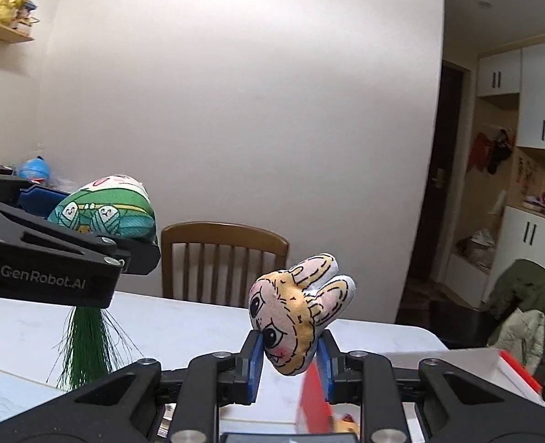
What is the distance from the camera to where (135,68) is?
1.135 m

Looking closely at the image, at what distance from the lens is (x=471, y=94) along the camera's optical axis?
8.454ft

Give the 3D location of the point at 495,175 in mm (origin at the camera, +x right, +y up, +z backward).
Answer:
(1984, 466, -2583)

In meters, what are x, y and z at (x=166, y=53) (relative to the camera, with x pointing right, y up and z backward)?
(-0.401, 0.640, -1.132)

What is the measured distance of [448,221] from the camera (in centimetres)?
286.2

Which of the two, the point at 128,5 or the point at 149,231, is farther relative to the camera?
the point at 128,5

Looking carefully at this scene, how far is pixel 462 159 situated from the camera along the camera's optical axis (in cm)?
271.6

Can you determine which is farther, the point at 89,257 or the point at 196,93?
the point at 196,93

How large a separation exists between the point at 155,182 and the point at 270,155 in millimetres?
442

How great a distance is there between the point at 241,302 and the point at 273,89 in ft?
2.594

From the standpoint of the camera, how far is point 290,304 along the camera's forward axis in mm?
128

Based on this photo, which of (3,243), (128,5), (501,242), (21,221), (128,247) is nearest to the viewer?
(3,243)

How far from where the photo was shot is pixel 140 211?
0.170 meters

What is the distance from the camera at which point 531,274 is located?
1158mm

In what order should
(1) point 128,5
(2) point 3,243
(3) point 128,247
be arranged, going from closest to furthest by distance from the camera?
(2) point 3,243 < (3) point 128,247 < (1) point 128,5

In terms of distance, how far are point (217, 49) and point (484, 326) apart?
5.322 feet

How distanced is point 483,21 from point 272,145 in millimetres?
2088

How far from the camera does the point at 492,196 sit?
2.561 meters

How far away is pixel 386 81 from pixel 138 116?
0.949 meters

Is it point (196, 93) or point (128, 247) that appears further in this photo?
point (196, 93)

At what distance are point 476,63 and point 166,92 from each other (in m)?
2.800

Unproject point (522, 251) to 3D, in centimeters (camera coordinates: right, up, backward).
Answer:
(171.5, -16.0, -188.2)

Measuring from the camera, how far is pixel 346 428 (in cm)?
27.0
